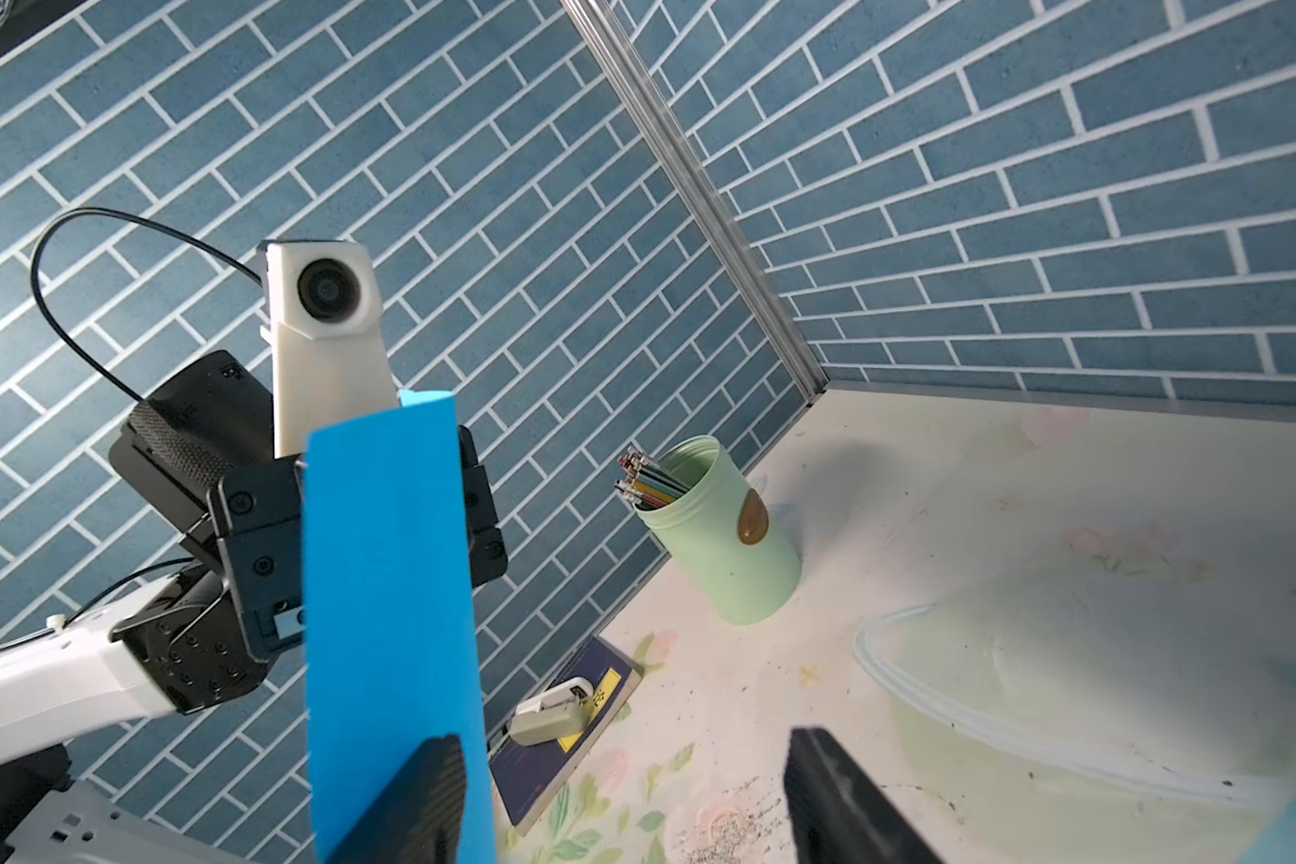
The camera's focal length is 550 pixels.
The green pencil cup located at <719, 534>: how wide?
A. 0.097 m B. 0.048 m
A.
